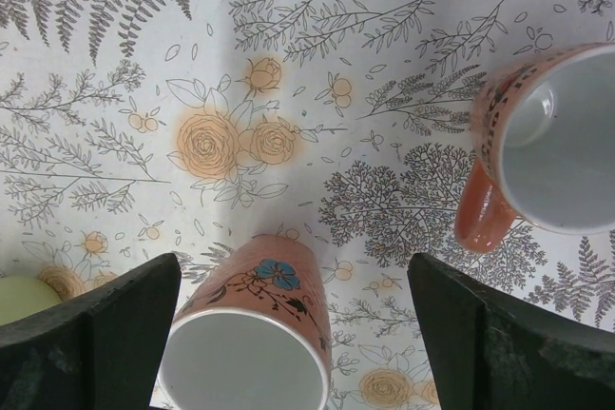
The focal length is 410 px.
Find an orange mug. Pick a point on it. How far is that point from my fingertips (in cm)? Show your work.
Where the fingertips would meet: at (293, 261), depth ≈ 14.9 cm
Orange mug: at (588, 134), depth ≈ 19.2 cm
Forward = object depth - fingertip depth = 19.2 - 14.9 = 4.3 cm
Right of the fingertips ≈ 13.9 cm
Down from the fingertips ≈ -5.4 cm
Total distance = sqrt(forward^2 + right^2 + down^2) = sqrt(4.3^2 + 13.9^2 + (-5.4)^2) = 15.5 cm
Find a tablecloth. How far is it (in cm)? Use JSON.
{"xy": [79, 120], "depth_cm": 26.1}
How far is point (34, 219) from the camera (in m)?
0.29
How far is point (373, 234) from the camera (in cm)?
26.4
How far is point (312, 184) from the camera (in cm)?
25.7
